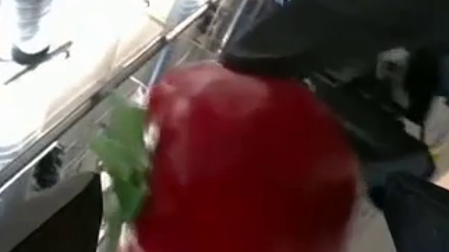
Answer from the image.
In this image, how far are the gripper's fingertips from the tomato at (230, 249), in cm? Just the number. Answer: 2.3
